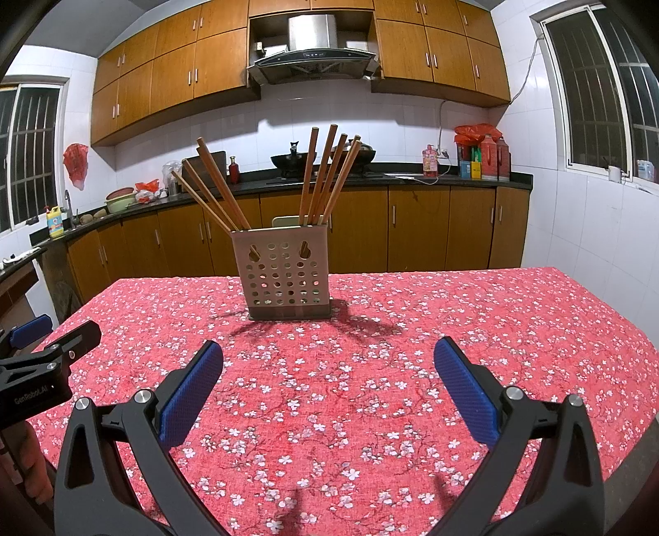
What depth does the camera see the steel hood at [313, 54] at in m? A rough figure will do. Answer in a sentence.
The camera is 1.2 meters from the steel hood at [313, 54].
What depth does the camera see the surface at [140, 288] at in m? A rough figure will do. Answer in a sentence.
The camera is 0.5 meters from the surface at [140, 288].
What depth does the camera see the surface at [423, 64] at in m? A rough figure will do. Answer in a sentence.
The camera is 1.3 meters from the surface at [423, 64].
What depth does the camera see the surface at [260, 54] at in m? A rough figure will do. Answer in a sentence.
The camera is 1.5 meters from the surface at [260, 54].
